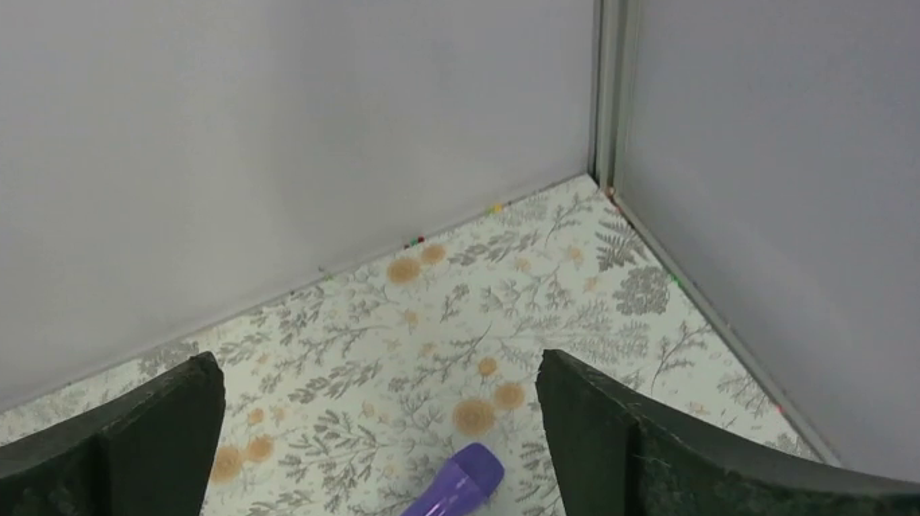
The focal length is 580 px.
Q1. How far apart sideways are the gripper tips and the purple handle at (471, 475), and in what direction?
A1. right: 7.5 cm

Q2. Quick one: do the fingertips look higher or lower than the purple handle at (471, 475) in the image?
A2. higher

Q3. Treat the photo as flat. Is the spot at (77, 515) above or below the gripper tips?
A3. below

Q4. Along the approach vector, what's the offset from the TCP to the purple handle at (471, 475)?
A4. 11.5 cm

